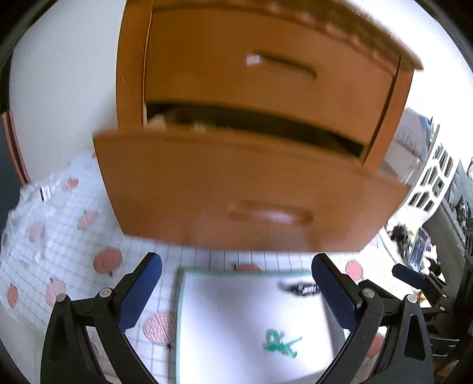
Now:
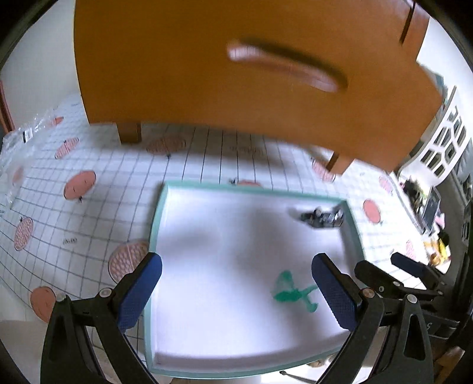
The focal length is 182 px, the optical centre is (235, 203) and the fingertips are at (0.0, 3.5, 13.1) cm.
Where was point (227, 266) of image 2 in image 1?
[229, 328]
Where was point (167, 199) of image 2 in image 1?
[186, 282]
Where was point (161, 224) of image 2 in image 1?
[183, 300]
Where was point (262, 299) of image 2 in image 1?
[255, 351]
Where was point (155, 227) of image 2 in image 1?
[180, 303]
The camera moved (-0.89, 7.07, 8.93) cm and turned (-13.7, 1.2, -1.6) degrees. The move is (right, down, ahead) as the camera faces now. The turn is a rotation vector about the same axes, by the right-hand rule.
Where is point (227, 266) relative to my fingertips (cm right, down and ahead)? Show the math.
Same point in image 1: (229, 328)
Lens distortion: too large to triangulate
Depth by eye: about 21.0 cm
Right of the camera: about -1.1 cm
Down from the camera: about 7.6 cm
From the fingertips = (right, down, depth) - fingertips = (-1.1, 7.6, 21.0) - (0.0, 3.5, 13.1) = (-1.1, 4.1, 7.9) cm
Between the fingers? no
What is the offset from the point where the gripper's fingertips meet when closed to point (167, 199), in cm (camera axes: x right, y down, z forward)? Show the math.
Same point in image 1: (186, 282)
Lens distortion: too large to triangulate
Depth by eye: about 23.7 cm
Right of the camera: about -9.3 cm
Down from the camera: about -0.6 cm
From the fingertips = (right, down, depth) - fingertips = (-9.3, -0.6, 23.7) - (0.0, 3.5, 13.1) = (-9.3, -4.1, 10.6) cm
Between the fingers? no
